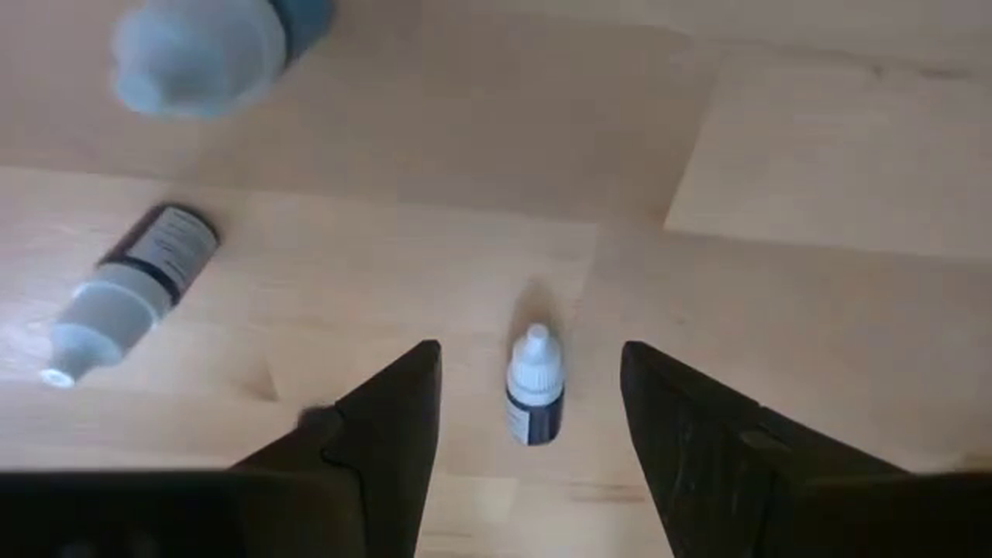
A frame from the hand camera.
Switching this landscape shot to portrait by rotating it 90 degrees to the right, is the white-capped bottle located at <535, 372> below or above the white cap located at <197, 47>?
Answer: below
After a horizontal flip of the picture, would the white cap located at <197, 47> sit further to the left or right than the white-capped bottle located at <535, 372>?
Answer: right
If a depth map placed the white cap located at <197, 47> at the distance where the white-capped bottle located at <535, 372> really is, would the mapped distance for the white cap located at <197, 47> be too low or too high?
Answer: too high
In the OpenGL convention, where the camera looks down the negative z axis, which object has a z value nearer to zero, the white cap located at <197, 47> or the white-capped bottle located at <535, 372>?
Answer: the white cap
